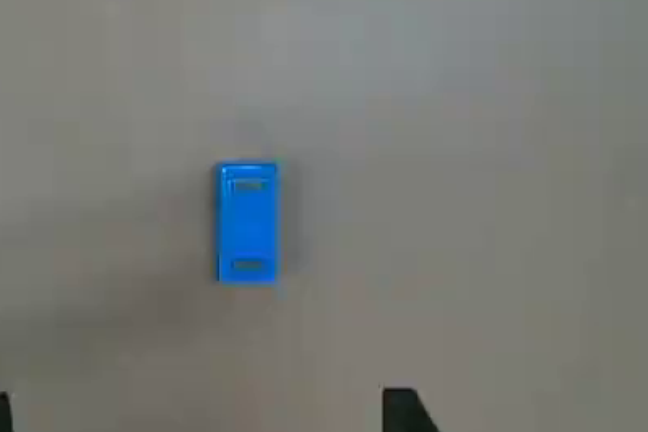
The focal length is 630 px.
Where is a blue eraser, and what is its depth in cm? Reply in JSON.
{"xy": [247, 185], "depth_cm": 55.5}
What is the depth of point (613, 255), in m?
0.59
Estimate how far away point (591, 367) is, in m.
0.60
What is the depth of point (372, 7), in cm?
57.0
